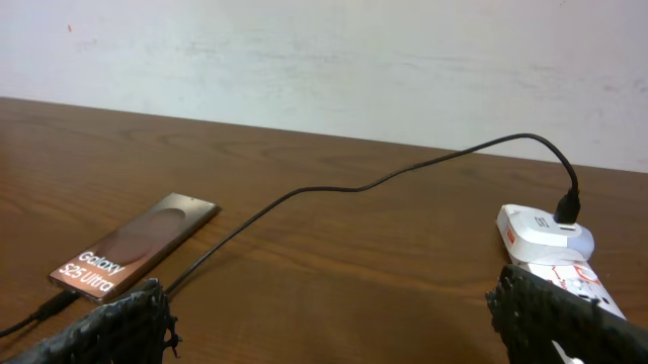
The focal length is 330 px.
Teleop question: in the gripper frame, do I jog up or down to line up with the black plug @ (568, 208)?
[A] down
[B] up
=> [A]
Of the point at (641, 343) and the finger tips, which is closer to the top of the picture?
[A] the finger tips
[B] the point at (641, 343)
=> [A]
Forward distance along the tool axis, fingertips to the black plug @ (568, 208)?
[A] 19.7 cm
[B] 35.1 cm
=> [A]
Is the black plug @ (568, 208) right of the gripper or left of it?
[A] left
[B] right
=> [B]
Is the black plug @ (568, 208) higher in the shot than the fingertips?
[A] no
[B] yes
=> [B]
